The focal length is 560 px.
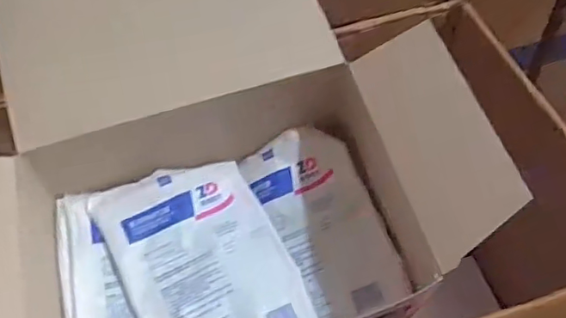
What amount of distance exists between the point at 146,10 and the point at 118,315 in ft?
0.915

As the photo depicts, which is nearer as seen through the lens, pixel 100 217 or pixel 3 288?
pixel 3 288

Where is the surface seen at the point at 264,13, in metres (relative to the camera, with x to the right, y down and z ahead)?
(-0.018, -0.138, 0.532)

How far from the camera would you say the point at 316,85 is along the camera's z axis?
51.6cm

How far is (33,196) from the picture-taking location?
1.384 feet

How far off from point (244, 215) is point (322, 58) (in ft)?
0.540

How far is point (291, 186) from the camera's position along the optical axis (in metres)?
0.493

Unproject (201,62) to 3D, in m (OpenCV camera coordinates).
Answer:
(-0.079, -0.093, 0.541)

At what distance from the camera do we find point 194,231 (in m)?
0.459

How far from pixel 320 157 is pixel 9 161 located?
248 millimetres

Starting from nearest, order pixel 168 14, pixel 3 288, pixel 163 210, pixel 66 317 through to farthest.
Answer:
1. pixel 3 288
2. pixel 66 317
3. pixel 163 210
4. pixel 168 14

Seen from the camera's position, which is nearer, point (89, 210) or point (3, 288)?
point (3, 288)

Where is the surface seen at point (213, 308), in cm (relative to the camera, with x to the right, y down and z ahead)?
(-5.4, 11.5, 42.6)

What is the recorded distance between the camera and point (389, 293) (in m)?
0.432

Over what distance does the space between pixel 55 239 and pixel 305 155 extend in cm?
22.1

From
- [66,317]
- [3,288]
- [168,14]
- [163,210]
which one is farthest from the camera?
[168,14]

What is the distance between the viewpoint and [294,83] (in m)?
0.525

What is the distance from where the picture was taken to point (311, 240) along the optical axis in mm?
474

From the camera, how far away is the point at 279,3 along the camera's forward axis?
52.8cm

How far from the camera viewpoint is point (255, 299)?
434mm

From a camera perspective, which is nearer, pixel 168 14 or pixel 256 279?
pixel 256 279

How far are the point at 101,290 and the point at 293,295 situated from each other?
0.150 metres

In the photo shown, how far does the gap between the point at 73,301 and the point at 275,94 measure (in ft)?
0.837
